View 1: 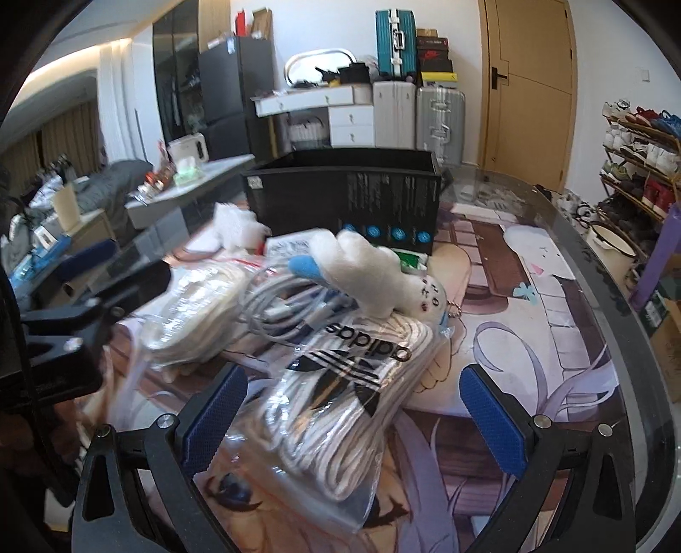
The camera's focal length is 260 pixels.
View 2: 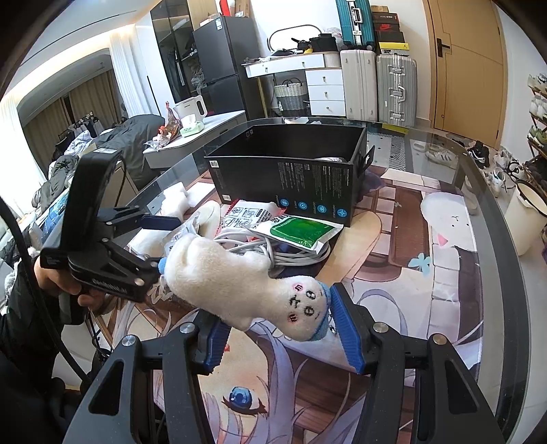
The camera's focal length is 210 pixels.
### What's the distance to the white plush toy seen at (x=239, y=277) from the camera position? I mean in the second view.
0.088 m

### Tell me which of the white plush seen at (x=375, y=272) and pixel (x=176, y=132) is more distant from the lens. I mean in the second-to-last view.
Pixel (x=176, y=132)

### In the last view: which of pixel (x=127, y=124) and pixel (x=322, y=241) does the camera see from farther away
Pixel (x=127, y=124)

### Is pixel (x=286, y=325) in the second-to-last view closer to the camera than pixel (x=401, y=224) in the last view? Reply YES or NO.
YES

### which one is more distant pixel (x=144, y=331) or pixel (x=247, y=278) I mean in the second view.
Pixel (x=144, y=331)

